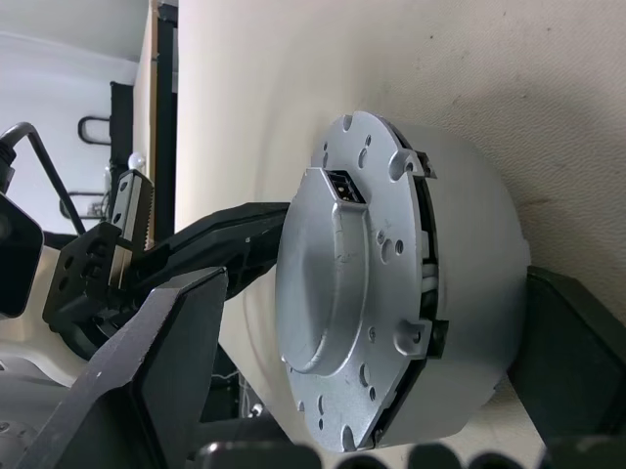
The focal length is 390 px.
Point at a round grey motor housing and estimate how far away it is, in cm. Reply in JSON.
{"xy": [405, 258], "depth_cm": 7.8}
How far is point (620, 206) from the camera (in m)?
0.08
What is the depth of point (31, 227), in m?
0.15
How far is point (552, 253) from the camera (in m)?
0.09
